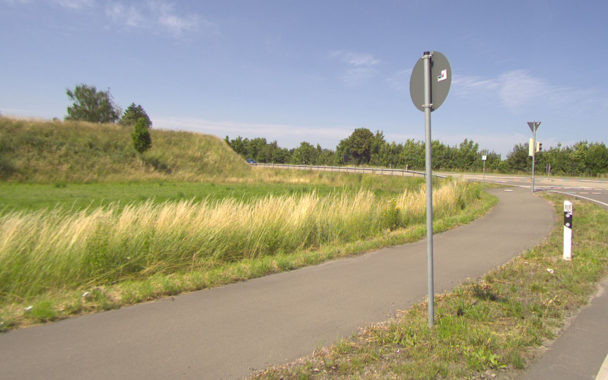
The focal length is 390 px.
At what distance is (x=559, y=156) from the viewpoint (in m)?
54.0

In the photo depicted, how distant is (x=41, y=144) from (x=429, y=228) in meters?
41.9

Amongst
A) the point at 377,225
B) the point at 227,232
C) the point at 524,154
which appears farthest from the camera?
the point at 524,154

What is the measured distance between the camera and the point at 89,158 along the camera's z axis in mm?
42397

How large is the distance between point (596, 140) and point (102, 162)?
61.6 metres

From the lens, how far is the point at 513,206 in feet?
58.7

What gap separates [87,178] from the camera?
38.7 metres

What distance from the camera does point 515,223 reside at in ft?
41.3

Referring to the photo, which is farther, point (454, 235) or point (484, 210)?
point (484, 210)

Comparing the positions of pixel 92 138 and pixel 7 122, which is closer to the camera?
pixel 7 122

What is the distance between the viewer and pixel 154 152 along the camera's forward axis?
49.8 metres

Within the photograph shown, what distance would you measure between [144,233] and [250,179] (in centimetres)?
4931

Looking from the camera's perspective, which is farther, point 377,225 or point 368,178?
point 368,178

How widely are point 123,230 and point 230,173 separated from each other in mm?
50878

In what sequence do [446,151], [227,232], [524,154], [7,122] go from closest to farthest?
[227,232] < [7,122] < [524,154] < [446,151]

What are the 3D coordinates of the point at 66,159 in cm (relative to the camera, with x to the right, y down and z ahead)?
(-2386, -301, 4026)

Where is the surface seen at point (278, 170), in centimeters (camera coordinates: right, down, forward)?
(-432, -324, 6740)

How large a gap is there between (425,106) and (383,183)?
131 feet

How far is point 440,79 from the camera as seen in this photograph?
3.82 meters

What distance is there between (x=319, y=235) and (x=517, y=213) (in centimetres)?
1022

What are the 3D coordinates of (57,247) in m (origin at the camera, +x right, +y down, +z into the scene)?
(-3.72, 0.83, 6.13)

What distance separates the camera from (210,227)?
7551 millimetres

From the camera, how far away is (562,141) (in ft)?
178
